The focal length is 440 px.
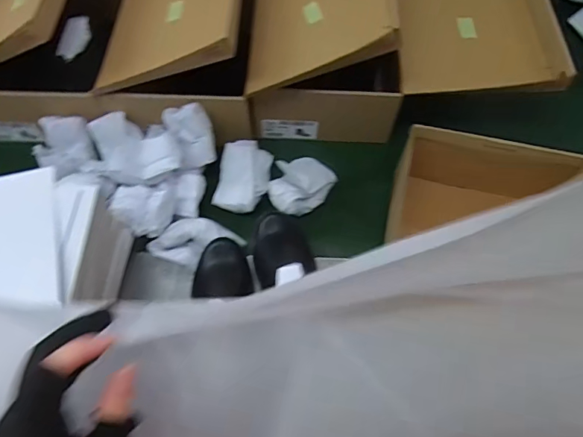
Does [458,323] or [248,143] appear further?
[248,143]

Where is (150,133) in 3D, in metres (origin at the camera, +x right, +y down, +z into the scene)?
(-0.246, -0.149, 0.761)

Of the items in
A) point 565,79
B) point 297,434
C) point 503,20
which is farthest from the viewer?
point 503,20

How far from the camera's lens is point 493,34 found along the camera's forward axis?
0.770m

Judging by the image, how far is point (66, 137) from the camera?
0.751m

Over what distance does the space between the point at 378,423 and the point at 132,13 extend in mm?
796

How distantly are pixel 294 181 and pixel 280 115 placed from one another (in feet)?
0.468

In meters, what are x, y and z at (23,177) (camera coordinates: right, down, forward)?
(-0.351, -0.053, 0.572)

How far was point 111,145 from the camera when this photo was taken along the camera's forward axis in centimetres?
77.1

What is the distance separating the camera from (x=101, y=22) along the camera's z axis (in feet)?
2.609

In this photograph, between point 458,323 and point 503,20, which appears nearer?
point 458,323

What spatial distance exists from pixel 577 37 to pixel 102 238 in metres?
1.072

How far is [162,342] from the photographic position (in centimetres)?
32.8

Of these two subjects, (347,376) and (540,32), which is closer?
(347,376)

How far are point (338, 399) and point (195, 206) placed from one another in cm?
43.7

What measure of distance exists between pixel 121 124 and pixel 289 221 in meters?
0.334

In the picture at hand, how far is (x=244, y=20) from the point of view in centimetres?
89.6

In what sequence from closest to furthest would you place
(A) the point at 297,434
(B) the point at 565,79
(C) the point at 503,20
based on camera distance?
(A) the point at 297,434
(B) the point at 565,79
(C) the point at 503,20

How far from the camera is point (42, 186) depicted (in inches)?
22.21

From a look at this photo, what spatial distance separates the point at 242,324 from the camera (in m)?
0.347

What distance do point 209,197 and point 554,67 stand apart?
1.973 feet

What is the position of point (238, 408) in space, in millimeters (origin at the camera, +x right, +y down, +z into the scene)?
(-40, 145, 334)

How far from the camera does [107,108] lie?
741mm
